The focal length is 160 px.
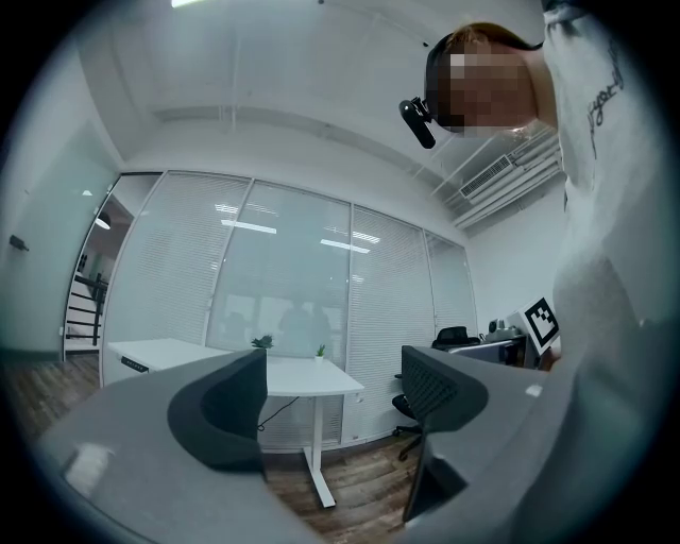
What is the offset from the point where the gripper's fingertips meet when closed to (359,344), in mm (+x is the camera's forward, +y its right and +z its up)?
(1136, 156, -549)

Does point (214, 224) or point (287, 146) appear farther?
point (287, 146)

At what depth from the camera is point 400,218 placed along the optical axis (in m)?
1.861

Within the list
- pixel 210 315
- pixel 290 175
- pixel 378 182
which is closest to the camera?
pixel 210 315

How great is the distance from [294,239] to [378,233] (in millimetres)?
887

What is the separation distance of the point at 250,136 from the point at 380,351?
9.186 feet

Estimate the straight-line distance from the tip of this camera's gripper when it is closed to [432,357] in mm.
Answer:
59

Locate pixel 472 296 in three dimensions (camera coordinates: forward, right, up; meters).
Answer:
(2.027, 2.023, -0.386)

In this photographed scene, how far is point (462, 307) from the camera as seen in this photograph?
6.120ft

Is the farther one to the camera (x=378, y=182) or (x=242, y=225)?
(x=378, y=182)

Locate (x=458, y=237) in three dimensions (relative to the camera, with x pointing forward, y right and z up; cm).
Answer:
(231.8, 200.3, 58.0)

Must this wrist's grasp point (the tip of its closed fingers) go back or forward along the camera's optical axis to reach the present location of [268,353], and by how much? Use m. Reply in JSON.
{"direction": "forward", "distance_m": 0.903}

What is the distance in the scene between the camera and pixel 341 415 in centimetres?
100.4

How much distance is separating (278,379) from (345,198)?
1693mm

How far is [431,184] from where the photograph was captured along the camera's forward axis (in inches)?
96.53

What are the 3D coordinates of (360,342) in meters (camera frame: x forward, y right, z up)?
(1.256, 0.173, -0.588)

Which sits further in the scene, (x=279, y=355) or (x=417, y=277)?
(x=417, y=277)

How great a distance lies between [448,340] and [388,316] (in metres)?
0.682

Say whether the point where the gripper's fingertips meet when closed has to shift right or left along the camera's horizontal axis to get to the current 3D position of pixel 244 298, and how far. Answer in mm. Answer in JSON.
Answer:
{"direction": "left", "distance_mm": 699}

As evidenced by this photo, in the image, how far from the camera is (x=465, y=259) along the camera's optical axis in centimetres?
222.9

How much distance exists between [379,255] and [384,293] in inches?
15.40

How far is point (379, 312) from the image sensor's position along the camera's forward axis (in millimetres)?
1398

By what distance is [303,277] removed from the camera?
126.2 centimetres

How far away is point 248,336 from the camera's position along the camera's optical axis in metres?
0.998

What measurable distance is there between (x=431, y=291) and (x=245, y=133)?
3.021 m

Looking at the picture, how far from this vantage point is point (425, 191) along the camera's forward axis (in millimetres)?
2349

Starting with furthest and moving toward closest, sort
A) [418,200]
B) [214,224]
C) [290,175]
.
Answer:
[418,200], [290,175], [214,224]
